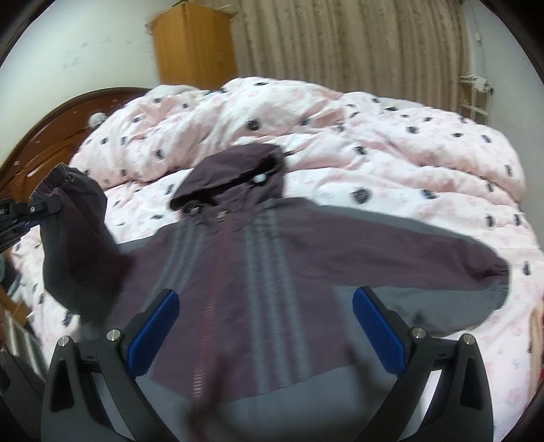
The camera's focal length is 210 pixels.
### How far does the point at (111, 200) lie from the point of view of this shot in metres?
0.542 m

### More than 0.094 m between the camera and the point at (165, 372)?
yes

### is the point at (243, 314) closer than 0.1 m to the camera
no

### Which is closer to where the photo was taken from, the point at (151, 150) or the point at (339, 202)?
the point at (339, 202)

